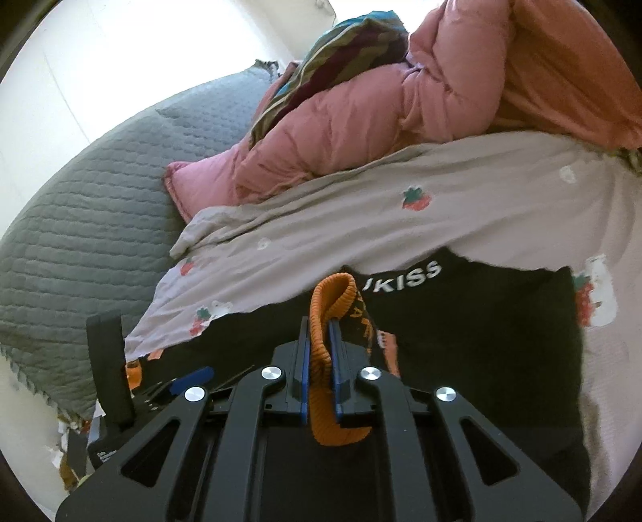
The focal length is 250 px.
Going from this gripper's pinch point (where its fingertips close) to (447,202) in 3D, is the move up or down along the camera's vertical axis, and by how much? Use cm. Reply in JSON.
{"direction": "up", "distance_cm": 12.9}

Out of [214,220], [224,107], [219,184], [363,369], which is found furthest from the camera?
[224,107]

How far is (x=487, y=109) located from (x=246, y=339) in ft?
1.805

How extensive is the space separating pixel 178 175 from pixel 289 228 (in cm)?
57.0

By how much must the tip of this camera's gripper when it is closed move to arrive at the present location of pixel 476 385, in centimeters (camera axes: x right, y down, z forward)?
(13.2, 6.5, 2.9)

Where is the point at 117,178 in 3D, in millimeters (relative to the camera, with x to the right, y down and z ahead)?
(-687, -293, 593)

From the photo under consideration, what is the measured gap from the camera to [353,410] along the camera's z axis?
63 millimetres

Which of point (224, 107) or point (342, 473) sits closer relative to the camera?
point (342, 473)

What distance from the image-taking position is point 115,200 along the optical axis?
585 mm

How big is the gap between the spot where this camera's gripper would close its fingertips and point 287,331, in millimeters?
187

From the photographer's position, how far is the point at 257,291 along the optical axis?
407 mm

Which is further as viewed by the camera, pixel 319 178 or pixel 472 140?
pixel 319 178

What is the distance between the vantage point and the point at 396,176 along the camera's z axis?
42.1cm

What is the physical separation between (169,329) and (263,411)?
20.13 inches

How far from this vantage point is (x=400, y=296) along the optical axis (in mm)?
265

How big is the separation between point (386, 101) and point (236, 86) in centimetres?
118.0

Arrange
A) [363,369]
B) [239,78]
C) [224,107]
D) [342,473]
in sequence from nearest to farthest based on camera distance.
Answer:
[363,369] < [342,473] < [224,107] < [239,78]

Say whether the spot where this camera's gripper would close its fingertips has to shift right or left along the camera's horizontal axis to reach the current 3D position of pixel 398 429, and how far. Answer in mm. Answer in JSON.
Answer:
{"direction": "right", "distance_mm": 19}

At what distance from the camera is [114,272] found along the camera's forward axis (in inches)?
22.16

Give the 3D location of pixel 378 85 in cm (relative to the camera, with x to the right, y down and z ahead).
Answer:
(11.8, -35.6, 38.5)

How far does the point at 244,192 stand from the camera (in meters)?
0.591

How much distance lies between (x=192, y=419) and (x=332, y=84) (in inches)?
24.25

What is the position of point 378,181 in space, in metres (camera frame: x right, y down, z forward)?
(0.112, -0.158, 0.439)

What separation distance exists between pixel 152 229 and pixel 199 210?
19.4 cm

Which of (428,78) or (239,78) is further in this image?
(239,78)

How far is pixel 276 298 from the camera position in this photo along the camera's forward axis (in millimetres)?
374

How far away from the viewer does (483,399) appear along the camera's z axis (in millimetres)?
147
